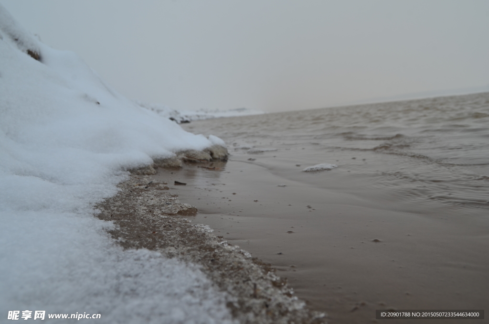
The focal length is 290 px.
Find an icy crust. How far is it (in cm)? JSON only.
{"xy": [320, 167], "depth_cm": 148.7}
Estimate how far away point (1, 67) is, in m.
1.228
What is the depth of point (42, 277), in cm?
68.5
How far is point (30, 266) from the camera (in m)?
0.696
